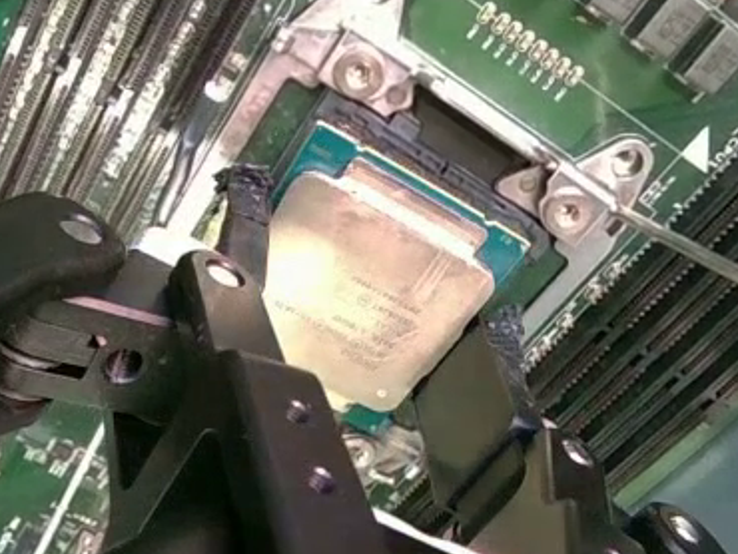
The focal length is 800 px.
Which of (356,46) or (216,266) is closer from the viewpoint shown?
(216,266)

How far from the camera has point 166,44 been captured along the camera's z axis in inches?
5.45

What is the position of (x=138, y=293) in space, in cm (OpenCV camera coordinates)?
(-3.1, 0.2, 10.5)

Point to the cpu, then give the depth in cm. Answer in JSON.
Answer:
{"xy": [375, 315], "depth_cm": 14.9}

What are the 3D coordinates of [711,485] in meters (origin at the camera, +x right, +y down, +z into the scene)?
(0.076, 0.046, 0.179)

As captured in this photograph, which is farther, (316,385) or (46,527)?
(46,527)

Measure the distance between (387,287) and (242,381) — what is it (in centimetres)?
6.5

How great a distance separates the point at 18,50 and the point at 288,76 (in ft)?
0.15

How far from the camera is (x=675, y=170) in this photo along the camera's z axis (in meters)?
0.15

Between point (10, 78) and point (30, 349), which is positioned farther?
point (10, 78)

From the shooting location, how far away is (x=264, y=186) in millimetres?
142

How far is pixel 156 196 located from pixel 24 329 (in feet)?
0.20

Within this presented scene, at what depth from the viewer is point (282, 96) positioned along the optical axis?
5.66 inches

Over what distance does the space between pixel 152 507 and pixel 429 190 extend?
0.260 feet

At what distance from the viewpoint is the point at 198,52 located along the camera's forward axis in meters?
0.14

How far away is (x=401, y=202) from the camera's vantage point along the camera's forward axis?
144mm

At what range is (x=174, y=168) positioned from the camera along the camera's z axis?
14.9 centimetres

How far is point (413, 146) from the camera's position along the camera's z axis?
5.79 inches
